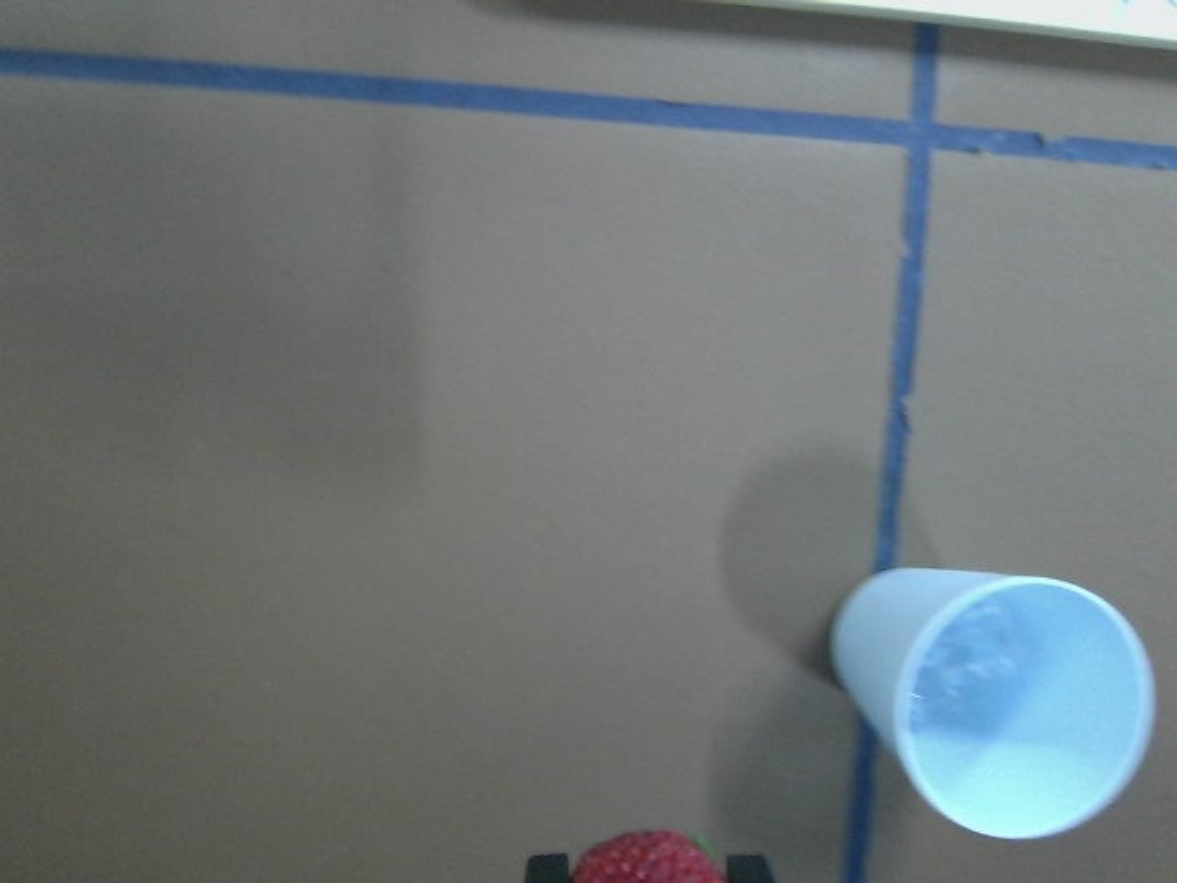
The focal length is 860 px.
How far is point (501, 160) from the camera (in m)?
0.316
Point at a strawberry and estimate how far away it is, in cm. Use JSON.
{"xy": [639, 856], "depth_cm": 14.3}
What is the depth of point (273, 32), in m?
0.308
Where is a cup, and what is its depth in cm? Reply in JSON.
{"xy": [1003, 685], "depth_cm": 30.5}
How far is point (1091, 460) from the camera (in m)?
0.335
